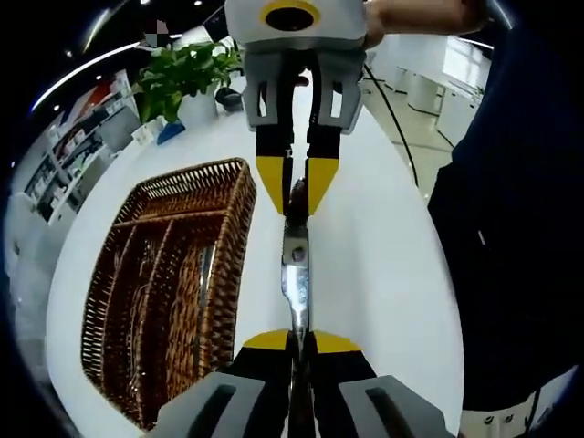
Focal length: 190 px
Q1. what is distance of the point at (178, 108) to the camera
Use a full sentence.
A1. The camera sees the point at (178, 108) at a depth of 38.7 centimetres.

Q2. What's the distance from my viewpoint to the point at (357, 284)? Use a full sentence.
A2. In camera coordinates, the point at (357, 284) has a depth of 18.3 centimetres.

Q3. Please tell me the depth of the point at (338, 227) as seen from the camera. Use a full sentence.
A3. From the viewpoint of this photo, the point at (338, 227) is 22.3 centimetres away.

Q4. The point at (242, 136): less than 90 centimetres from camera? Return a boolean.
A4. True

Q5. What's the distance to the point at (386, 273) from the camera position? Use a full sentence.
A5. By my estimate, the point at (386, 273) is 18.7 centimetres from the camera.

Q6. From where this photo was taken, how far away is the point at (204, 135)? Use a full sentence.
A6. From the viewpoint of this photo, the point at (204, 135) is 42.4 centimetres away.

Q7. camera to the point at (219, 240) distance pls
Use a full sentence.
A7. Seen from the camera, the point at (219, 240) lies at a depth of 16.3 centimetres.

